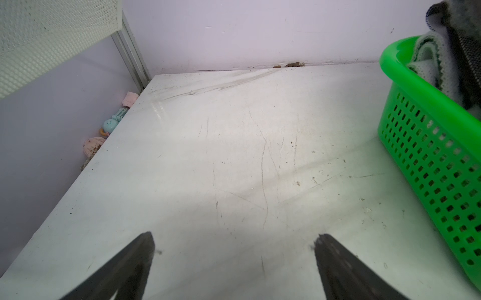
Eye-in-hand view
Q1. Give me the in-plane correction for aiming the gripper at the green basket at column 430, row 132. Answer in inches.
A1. 6.8 inches right and 1.2 inches up

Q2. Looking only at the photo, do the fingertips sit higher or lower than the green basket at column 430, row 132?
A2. lower

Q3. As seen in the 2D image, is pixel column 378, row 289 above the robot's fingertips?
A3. no

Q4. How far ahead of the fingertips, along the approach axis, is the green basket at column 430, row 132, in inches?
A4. 3.0 inches

